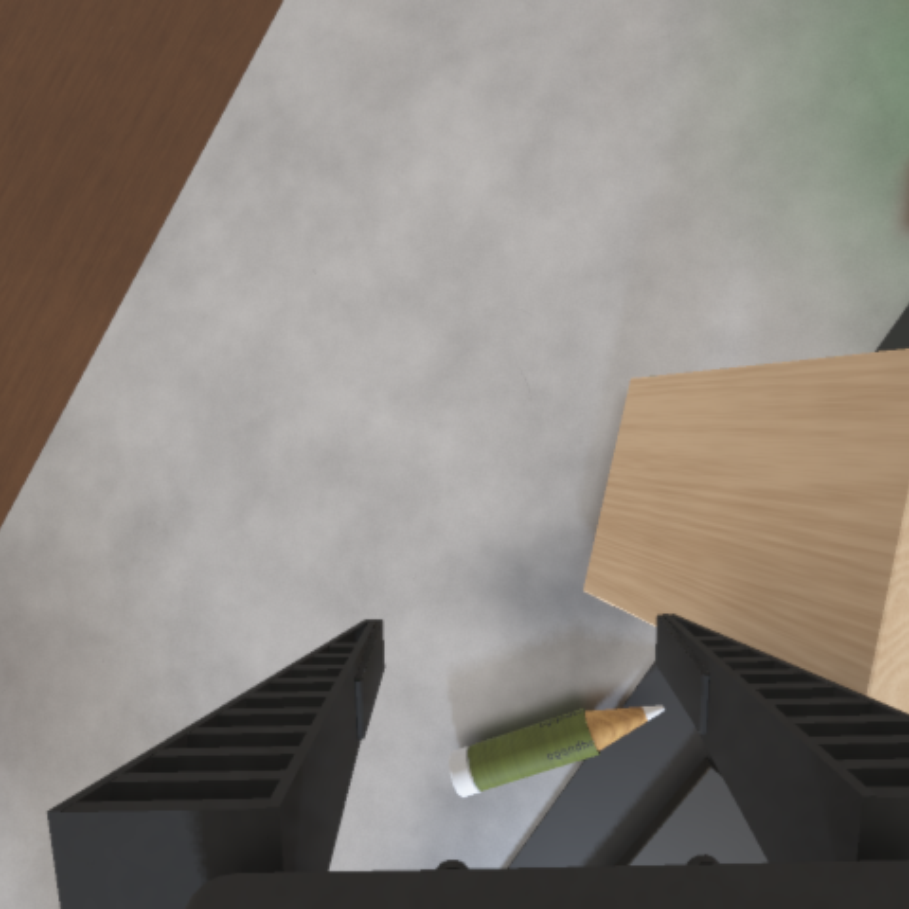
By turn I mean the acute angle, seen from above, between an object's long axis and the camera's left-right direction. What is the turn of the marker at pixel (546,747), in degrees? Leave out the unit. 21
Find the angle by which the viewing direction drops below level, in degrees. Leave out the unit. 77
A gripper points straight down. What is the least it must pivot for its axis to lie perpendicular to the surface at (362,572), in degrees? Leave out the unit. 0
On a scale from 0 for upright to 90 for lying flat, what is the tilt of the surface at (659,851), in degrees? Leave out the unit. 90
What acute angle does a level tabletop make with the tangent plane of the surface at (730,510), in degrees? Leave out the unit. 56
